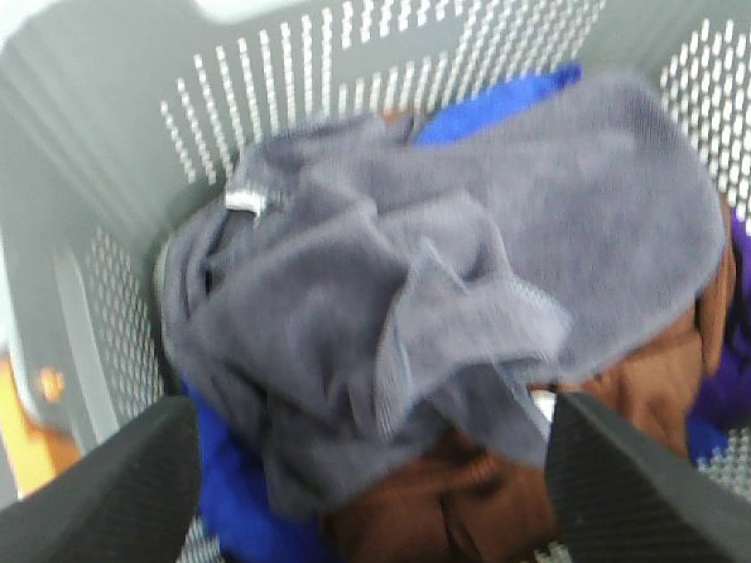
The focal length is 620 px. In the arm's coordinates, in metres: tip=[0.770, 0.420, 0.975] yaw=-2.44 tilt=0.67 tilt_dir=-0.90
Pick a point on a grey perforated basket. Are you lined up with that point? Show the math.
Grey perforated basket: pixel (123, 106)
Spot straight below the gripper: (351, 457)
Error right in the image ≈ -0.100 m
Error up in the image ≈ 0.139 m
Image right, in the arm's axes = (cos(yaw), sin(yaw)) = (cos(-2.44), sin(-2.44)) = (-0.764, -0.645)
Image up, in the arm's axes = (-sin(yaw), cos(yaw)) = (0.645, -0.764)
Move = error right × image right + error up × image up = -0.100 × (-0.764, -0.645) + 0.139 × (0.645, -0.764) = (0.166, -0.042) m
Goal = tip + move = (0.770, 0.420) + (0.166, -0.042) = (0.936, 0.378) m
Length of the move = √(0.166² + (-0.042)²) = 0.171 m
Lined up (within 0.02 m)? 0.171 ≥ 0.02, so no
